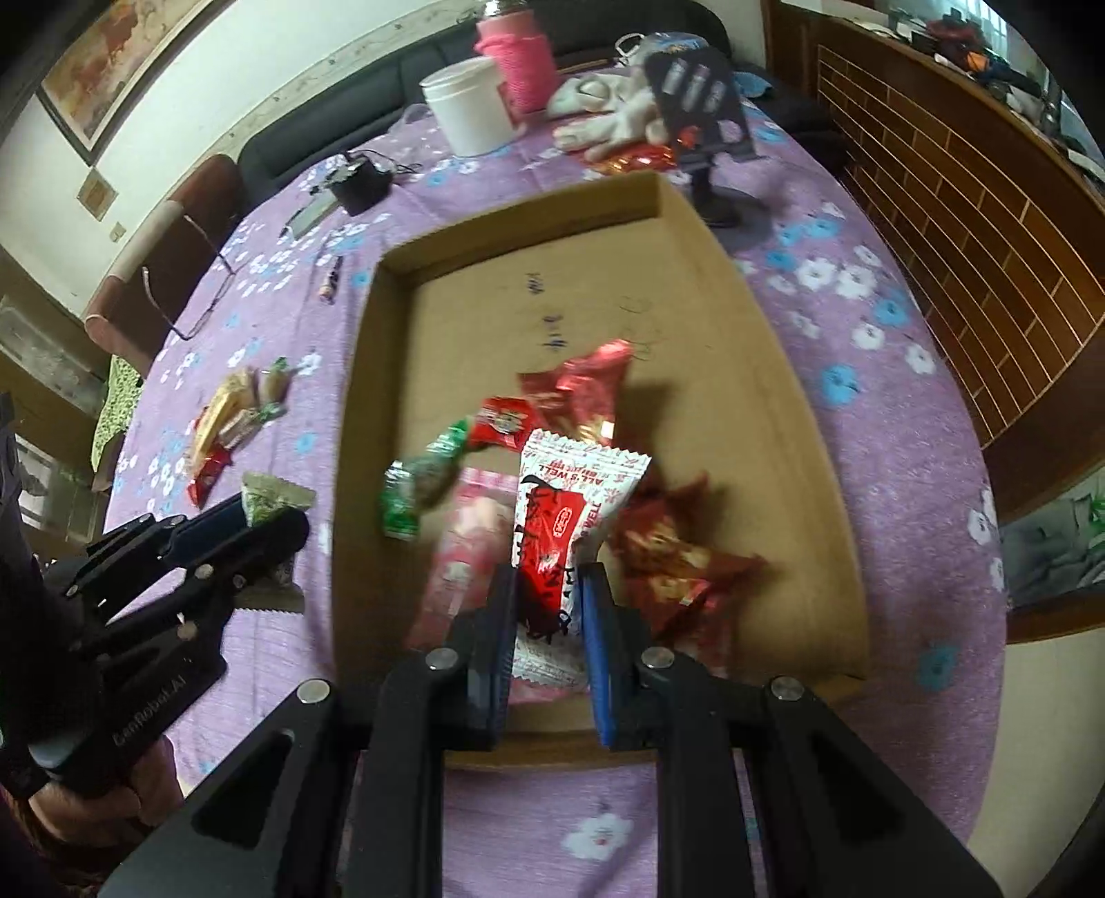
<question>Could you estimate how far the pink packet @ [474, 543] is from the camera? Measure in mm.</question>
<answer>I'd say 175 mm.</answer>
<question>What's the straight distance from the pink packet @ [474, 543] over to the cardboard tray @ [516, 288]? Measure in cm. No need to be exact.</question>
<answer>It's about 17 cm.</answer>
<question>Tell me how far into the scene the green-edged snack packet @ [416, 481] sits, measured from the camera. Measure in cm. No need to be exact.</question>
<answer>The camera is 20 cm from the green-edged snack packet @ [416, 481].</answer>
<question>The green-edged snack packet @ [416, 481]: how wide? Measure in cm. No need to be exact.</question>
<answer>About 3 cm.</answer>
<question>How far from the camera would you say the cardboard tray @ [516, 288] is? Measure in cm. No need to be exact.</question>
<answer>Estimated at 26 cm.</answer>
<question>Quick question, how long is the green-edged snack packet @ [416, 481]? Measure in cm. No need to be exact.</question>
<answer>Best guess, 7 cm.</answer>
